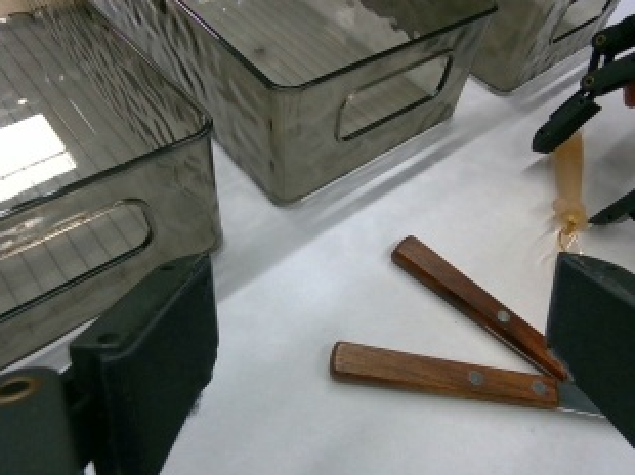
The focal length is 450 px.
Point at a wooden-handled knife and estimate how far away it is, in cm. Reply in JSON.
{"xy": [472, 301], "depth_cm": 21.0}
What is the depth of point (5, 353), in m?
0.17
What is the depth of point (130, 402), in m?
0.06
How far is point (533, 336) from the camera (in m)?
0.20
